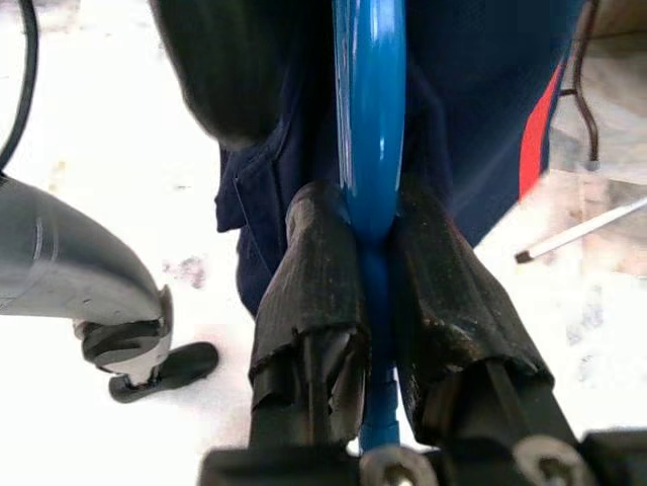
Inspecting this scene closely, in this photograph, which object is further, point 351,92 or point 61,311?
point 61,311

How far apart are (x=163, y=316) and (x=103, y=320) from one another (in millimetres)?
69

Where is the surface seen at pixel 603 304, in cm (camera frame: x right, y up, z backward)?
(61.9, -15.4, -90.5)

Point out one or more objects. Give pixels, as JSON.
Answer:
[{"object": "blue hanger", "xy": [370, 122]}]

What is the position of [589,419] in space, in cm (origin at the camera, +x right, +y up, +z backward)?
(50.5, -35.3, -77.6)

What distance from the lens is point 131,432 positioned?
2.220ft

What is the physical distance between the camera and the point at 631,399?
0.81m

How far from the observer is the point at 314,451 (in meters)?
0.06

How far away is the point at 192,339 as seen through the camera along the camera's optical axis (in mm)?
768

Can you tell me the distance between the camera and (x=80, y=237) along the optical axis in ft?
1.00

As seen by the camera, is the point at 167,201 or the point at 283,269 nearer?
the point at 283,269

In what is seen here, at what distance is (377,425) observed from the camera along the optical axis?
0.262 feet

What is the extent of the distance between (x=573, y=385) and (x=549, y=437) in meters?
0.92

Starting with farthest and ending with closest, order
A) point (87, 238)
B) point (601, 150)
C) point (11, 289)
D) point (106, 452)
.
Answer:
1. point (601, 150)
2. point (106, 452)
3. point (87, 238)
4. point (11, 289)

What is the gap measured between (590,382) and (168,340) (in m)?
0.81

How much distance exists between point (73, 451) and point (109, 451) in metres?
0.06

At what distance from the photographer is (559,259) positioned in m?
0.95

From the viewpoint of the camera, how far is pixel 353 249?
6.8 centimetres
